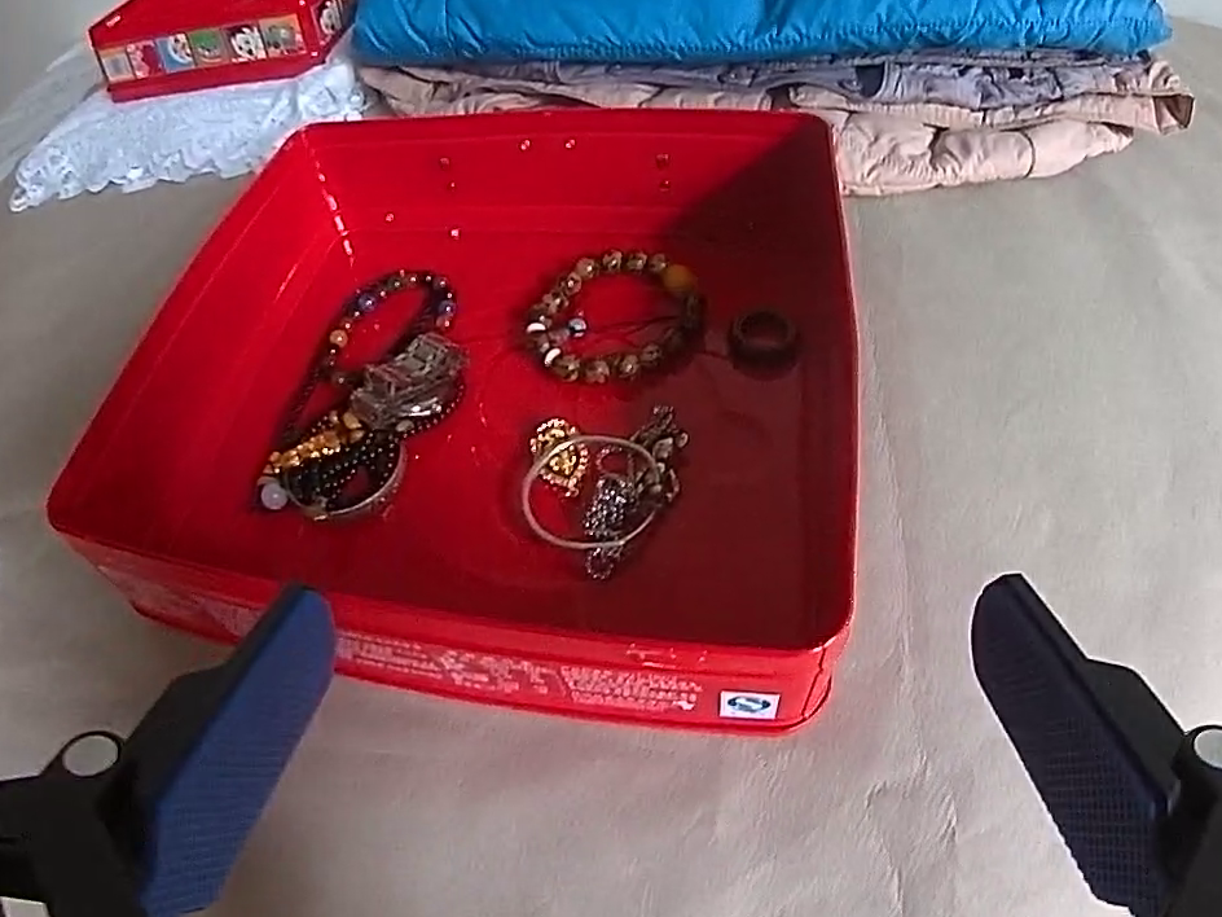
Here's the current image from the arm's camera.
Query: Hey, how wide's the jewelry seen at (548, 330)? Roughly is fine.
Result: Roughly 7cm.
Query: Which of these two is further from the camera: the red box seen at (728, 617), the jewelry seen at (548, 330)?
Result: The jewelry.
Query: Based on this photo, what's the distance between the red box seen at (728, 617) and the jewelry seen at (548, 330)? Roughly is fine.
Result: Roughly 14cm.
